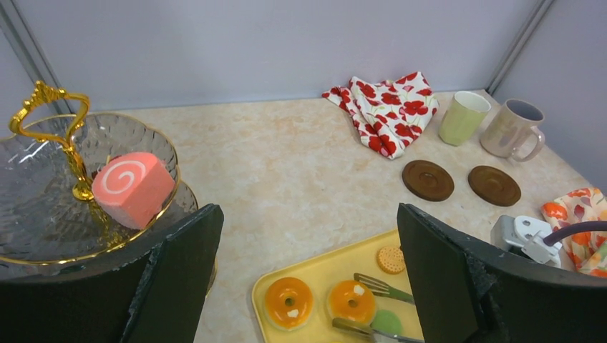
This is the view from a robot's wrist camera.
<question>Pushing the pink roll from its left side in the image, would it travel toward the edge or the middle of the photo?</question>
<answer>the middle</answer>
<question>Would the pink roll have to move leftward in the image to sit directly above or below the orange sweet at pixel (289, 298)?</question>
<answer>no</answer>
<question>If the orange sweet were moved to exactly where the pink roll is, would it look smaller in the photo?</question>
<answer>no</answer>
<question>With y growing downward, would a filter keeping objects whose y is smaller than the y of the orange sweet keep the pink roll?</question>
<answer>yes</answer>
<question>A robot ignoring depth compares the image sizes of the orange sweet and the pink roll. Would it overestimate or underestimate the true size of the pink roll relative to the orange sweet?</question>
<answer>overestimate</answer>
